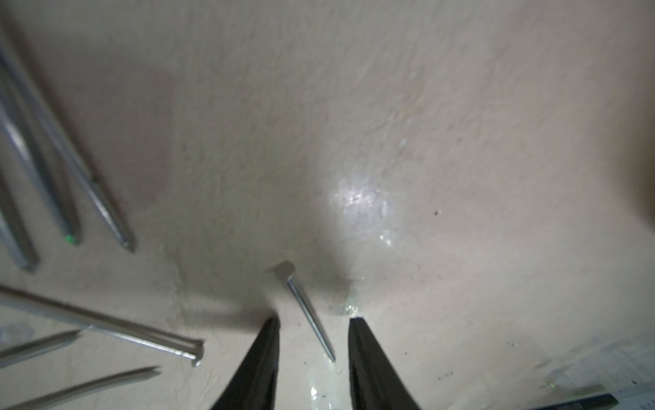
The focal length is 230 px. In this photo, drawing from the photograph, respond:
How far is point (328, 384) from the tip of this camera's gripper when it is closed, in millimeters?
58

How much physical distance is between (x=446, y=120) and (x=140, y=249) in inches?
3.57

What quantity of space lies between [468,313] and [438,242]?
2.42 inches

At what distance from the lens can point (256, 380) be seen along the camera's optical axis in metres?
0.066

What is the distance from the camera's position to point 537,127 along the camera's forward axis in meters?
0.069

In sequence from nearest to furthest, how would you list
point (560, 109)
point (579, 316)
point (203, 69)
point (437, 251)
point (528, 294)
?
point (203, 69) → point (560, 109) → point (437, 251) → point (528, 294) → point (579, 316)

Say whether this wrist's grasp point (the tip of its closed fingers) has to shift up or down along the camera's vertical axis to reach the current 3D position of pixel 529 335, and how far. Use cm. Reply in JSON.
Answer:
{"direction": "down", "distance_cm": 3.3}

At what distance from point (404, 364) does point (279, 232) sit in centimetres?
12.1

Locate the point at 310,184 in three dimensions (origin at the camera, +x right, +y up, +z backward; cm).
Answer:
(-0.3, 0.4, -6.4)

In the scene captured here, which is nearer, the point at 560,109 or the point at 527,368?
the point at 560,109

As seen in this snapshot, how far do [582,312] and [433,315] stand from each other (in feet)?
0.396

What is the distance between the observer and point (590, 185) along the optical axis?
0.087 meters

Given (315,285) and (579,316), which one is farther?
(579,316)

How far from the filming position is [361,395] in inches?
3.12

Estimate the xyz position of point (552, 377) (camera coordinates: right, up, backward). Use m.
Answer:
(0.218, -0.156, -0.215)

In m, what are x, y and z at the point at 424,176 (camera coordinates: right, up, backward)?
(0.032, 0.007, -0.070)

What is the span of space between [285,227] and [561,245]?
12.7 centimetres

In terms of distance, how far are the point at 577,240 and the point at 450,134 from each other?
0.097 meters

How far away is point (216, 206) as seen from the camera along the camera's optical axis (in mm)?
62

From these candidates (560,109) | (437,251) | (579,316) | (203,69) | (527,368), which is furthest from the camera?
(527,368)

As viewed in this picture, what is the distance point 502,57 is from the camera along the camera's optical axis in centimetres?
5.7

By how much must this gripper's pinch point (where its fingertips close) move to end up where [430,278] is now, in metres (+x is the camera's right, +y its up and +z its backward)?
(0.047, 0.019, -0.003)

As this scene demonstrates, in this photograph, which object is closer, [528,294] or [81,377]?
[81,377]

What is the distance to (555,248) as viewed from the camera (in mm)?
105

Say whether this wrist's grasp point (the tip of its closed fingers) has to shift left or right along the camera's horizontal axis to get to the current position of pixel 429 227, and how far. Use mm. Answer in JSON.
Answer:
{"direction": "right", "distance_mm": 39}

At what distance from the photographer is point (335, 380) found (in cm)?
12.9

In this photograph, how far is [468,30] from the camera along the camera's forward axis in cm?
5.2
